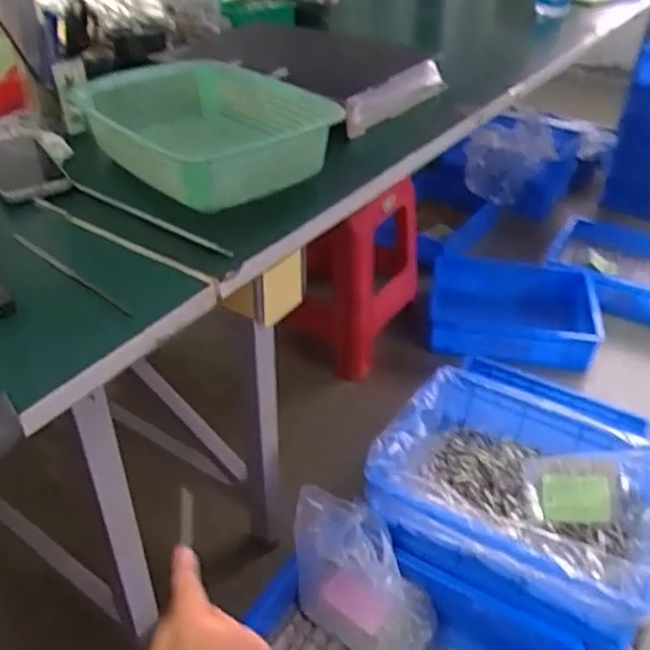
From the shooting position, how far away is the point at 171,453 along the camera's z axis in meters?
1.182

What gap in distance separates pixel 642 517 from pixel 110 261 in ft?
2.710

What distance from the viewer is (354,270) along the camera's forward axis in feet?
4.588

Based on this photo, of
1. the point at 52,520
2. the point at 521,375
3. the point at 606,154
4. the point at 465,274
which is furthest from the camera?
the point at 606,154

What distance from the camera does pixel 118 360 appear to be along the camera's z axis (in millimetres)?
524

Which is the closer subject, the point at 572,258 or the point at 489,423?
the point at 489,423

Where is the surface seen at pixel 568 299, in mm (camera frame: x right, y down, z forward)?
(623, -65, 1731)

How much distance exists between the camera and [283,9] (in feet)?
3.431

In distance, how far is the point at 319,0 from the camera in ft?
3.568

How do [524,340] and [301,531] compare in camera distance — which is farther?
[524,340]

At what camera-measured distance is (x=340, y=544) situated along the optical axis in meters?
0.865

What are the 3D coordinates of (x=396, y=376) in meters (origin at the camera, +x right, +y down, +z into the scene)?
(0.166, 0.119, 1.569)

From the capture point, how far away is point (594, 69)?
251.2cm

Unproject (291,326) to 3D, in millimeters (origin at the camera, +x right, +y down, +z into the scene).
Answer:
(-76, 4, 1545)

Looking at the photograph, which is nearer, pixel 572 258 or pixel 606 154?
pixel 572 258

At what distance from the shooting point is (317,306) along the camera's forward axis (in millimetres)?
1497

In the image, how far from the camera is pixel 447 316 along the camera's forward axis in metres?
1.558

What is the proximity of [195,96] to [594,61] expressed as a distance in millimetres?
2155

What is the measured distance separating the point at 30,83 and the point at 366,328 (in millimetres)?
830

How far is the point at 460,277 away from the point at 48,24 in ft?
4.229

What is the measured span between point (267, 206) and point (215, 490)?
2.080ft

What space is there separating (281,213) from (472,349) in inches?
38.09

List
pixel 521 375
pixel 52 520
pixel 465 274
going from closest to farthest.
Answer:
pixel 52 520, pixel 521 375, pixel 465 274
